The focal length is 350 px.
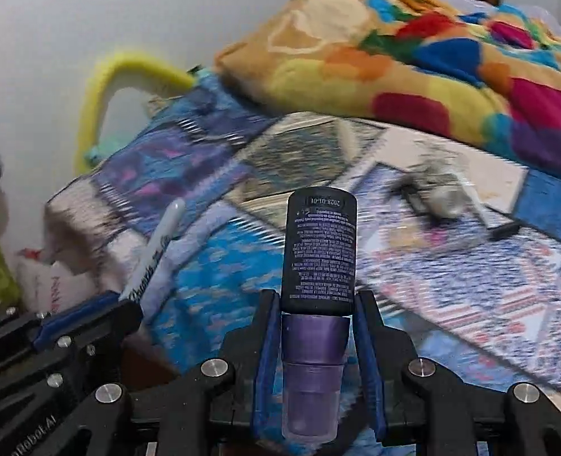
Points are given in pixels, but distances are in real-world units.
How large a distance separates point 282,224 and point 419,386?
36.6cm

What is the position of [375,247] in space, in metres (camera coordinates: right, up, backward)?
(0.105, -0.022, -0.376)

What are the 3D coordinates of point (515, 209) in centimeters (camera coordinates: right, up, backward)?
(28.8, 2.1, -35.8)

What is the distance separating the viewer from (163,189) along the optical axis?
48.6cm

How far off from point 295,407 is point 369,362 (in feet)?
0.13

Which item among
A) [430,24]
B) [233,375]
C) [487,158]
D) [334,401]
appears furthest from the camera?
[430,24]

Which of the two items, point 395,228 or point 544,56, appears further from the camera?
point 544,56

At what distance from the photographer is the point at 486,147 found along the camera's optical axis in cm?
46.6

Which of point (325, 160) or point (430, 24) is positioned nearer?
point (325, 160)

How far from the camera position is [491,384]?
247 mm

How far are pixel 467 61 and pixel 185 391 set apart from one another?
651 millimetres

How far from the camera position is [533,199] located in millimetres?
359

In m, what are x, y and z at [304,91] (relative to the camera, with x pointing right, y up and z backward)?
(0.042, 0.259, -0.623)

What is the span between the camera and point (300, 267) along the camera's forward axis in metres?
0.11

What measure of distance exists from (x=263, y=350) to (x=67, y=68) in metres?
1.27

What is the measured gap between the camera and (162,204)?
484mm

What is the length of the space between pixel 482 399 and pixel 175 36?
1522 mm

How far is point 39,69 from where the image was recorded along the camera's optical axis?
0.86 m

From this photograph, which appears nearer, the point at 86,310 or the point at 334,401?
the point at 334,401

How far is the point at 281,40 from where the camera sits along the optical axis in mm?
710

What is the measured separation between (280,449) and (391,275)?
0.808ft

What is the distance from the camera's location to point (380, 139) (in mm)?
497

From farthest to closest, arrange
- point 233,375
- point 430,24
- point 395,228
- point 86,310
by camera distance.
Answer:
point 430,24
point 395,228
point 86,310
point 233,375
